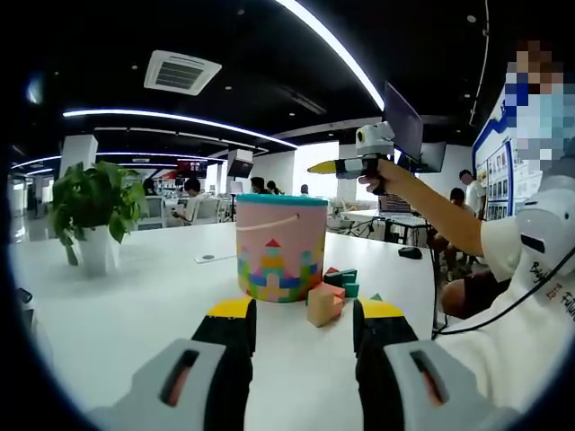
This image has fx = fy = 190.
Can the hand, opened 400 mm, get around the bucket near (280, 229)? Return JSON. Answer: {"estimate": true}
